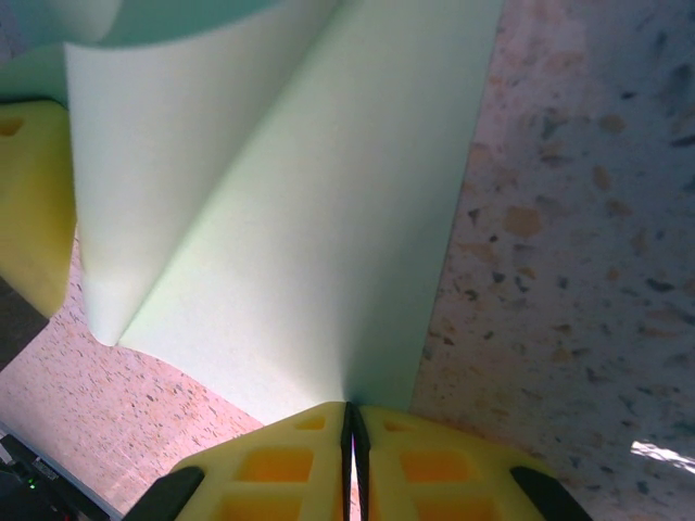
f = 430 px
Q1. Camera distance of point (x=188, y=302)? Don't use digits.
A1. Eleven centimetres.

Q2. What is the distance between the camera and point (x=294, y=330)? Don't use digits.
A2. Nine centimetres.

Q3. Which is closest to the camera between point (x=174, y=280) and point (x=48, y=78)?
A3. Point (x=48, y=78).

Q4. Based on this photo, what's the distance between point (x=548, y=48) and point (x=294, y=330)? Don't use digits.
A4. Seven centimetres.

Q5. Estimate the camera's range to point (x=198, y=113). Don't use digits.
A5. Seven centimetres.

Q6. Find the distance between point (x=548, y=48) and the camera. Don't use digits.
A6. Four centimetres.

Q7. Distance of point (x=256, y=61) from the lens? Don't use digits.
A7. Six centimetres.

